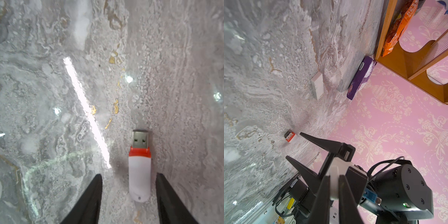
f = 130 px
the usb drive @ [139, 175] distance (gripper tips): 0.9 cm.
